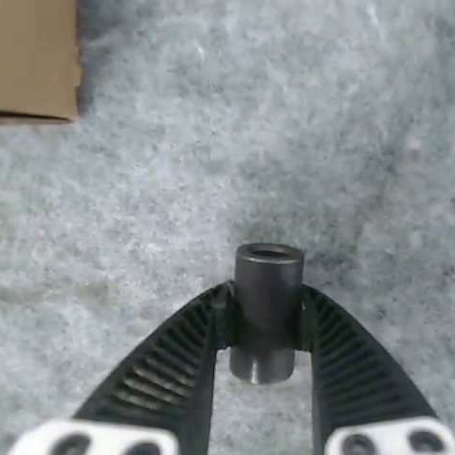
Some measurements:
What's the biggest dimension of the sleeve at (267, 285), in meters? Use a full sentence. The longest side of the sleeve at (267, 285) is approximately 0.039 m.
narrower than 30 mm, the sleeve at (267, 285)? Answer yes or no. Yes.
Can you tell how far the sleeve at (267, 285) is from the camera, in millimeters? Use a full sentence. The camera is separated from the sleeve at (267, 285) by 112 mm.
